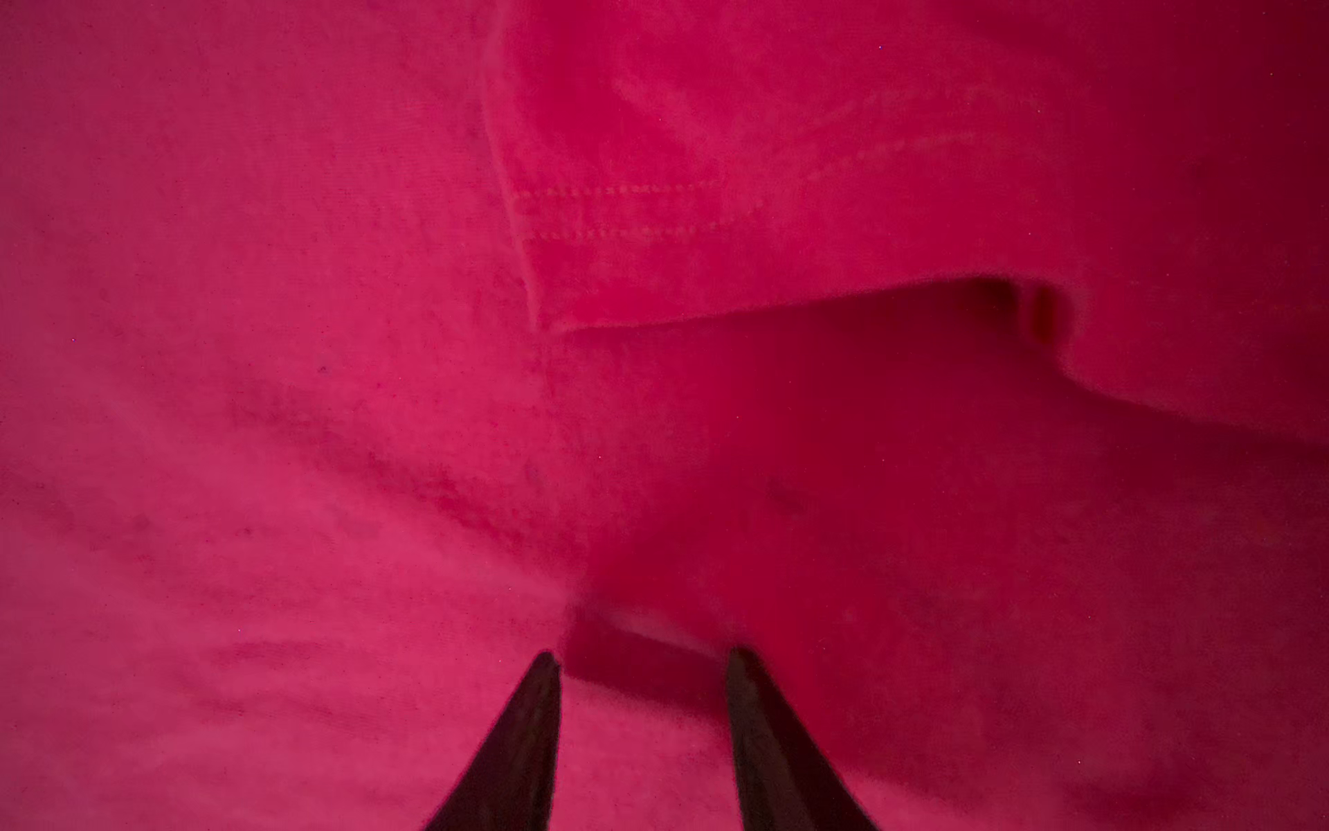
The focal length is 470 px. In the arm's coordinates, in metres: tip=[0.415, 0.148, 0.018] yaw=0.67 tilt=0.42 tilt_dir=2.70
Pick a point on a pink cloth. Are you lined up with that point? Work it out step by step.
Pink cloth: at (468, 359)
Going straight down, the gripper lands at: (645, 666)
Offset right in the picture ≈ -0.035 m
Offset up in the picture ≈ 0.059 m
Picture right, in the arm's axes = (cos(yaw), sin(yaw)) = (cos(0.67), sin(0.67)) = (0.784, 0.621)
Picture up, in the arm's axes = (-sin(yaw), cos(yaw)) = (-0.621, 0.784)
Move = offset right · picture right + offset up · picture up = -0.035 · (0.784, 0.621) + 0.059 · (-0.621, 0.784) = (-0.064, 0.025) m
Goal = tip + move = (0.415, 0.148) + (-0.064, 0.025) = (0.351, 0.173) m
Length of the move = √((-0.064)² + 0.025²) = 0.069 m
Lined up (within 0.02 m)? 0.069 ≥ 0.02, so no
